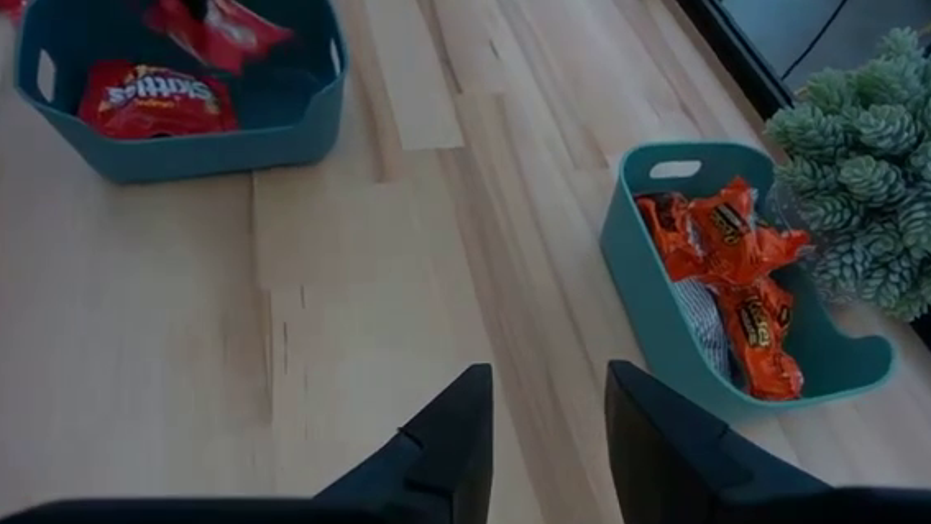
Input: For someone behind the camera facing the same way, is the red candy packet seen at (146, 102) on their right-hand side?
(A) yes
(B) no
Output: B
Input: Taking max over x of the image's centre point and the teal tray seen at (81, 27), which would be picked, the centre or the object?
(A) the centre
(B) the object
Output: A
Input: Which side, right or left, should the arm veer to avoid clipping the teal tray seen at (81, 27)?
(A) left
(B) right
Output: B
